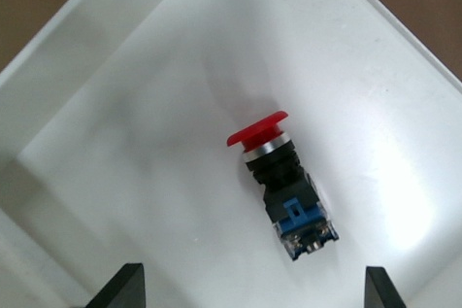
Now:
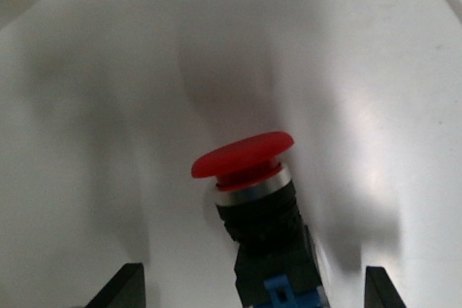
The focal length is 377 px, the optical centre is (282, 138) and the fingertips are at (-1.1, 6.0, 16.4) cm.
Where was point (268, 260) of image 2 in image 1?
[283, 190]
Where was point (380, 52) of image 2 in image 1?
[339, 50]
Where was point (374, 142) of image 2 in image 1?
[344, 110]
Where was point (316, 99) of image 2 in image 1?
[301, 88]
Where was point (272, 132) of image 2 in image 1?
[274, 112]
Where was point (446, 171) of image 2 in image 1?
[397, 122]
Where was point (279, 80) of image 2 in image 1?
[273, 80]
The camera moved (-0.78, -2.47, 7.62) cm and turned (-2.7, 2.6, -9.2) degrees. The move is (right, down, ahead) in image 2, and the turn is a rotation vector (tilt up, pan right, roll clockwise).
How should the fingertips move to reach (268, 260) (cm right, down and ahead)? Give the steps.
Match in image 1: (283, 190)
Lens distortion: small
With the camera's turn undone = (283, 190) rotated by (2.7, -2.6, 9.2) degrees = (259, 170)
Disparity in y = 170 - 260 = -90 px
Pixels from centre = 170 - 138 = 32 px
Depth = (focal length * move down - pixels from centre * move ahead) / disparity = (377 * (-2.47) - 32 * 7.62) / (-90) = (-931.19 - 243.84) / (-90) = -1175.03 / (-90) = 13.1 cm
Right of the camera = (x - centre x) * depth / focal length = (268 - 282) * 13.1 / 377 = -0.5 cm
Down from the camera = (y - centre y) * depth / focal length = (260 - 138) * 13.1 / 377 = 4.2 cm
Offset = (right, down, depth) - fingertips = (-0.5, 4.2, 13.1) - (-1.1, 6.0, 16.4) = (0.6, -1.8, -3.3) cm
Would the fingertips close on that exact spot? no
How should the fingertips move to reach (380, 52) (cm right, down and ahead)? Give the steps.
Match in image 1: (339, 50)
Lens distortion: small
With the camera's turn undone = (339, 50) rotated by (2.7, -2.6, 9.2) degrees = (337, 41)
Disparity in x = 337 - 380 = -43 px
Pixels from centre = 337 - 282 = 55 px
Depth = (focal length * move right - pixels from centre * move ahead) / disparity = (377 * (-0.78) - 55 * 7.62) / (-43) = (-294.06 - 419.1) / (-43) = -713.16 / (-43) = 16.6 cm
Right of the camera = (x - centre x) * depth / focal length = (380 - 282) * 16.6 / 377 = 4.3 cm
Down from the camera = (y - centre y) * depth / focal length = (52 - 138) * 16.6 / 377 = -3.8 cm
Offset = (right, down, depth) - fingertips = (4.3, -3.8, 16.6) - (-1.1, 6.0, 16.4) = (5.4, -9.8, 0.2) cm
Would the fingertips close on that exact spot? no
